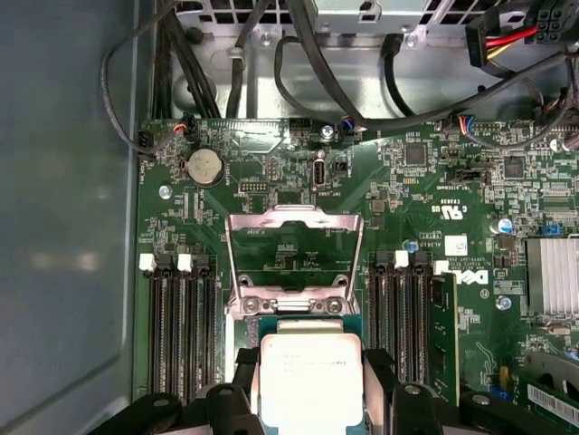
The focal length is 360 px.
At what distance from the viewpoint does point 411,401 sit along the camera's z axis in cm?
9.8

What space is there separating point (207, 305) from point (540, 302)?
18.5cm

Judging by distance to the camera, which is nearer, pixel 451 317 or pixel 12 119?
pixel 12 119

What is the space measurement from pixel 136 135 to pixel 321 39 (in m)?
0.129

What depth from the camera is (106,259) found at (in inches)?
6.98

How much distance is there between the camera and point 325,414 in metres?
0.144

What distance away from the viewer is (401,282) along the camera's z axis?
0.200 meters

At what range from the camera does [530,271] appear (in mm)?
201

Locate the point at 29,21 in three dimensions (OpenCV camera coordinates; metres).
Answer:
(-0.088, -0.068, 0.120)

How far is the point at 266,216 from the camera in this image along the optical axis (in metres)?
0.157

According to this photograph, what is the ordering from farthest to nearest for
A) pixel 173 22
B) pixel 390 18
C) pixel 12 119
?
pixel 173 22
pixel 390 18
pixel 12 119

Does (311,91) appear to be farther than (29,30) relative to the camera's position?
Yes

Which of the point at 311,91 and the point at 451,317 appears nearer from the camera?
the point at 451,317

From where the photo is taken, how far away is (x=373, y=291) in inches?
7.95

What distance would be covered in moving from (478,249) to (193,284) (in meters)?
0.165

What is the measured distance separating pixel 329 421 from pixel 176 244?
123 mm

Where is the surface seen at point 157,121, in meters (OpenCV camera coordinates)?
(-0.078, -0.059, 0.212)

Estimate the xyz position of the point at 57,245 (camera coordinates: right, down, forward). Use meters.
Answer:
(-0.091, 0.009, 0.139)

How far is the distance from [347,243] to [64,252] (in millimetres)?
139

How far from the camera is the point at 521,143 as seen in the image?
0.661 feet

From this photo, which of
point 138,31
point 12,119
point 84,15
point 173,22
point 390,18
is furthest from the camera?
point 173,22

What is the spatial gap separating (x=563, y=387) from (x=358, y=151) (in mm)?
149

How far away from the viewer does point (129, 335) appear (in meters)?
0.199
